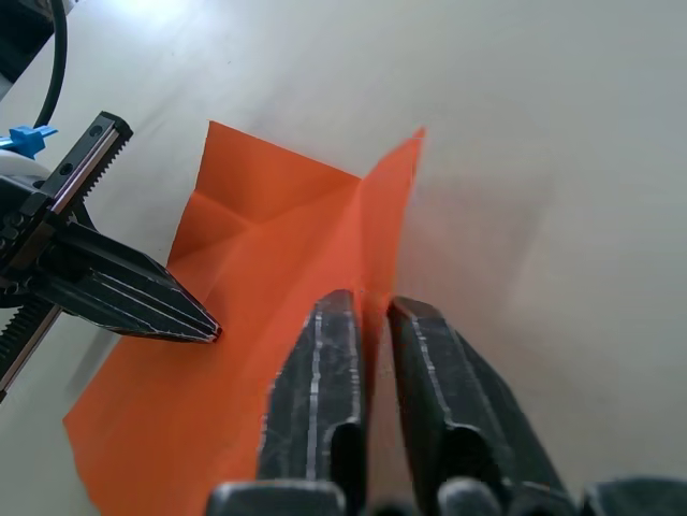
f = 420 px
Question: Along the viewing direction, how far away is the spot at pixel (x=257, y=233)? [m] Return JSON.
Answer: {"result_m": 0.17}

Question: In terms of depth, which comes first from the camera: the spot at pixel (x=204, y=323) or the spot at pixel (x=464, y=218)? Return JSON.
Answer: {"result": "spot at pixel (x=464, y=218)"}

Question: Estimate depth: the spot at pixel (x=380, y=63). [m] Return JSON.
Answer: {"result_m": 0.18}

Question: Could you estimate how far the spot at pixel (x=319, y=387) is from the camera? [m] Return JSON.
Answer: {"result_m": 0.06}

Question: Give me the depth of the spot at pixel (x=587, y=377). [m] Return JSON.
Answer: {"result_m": 0.10}

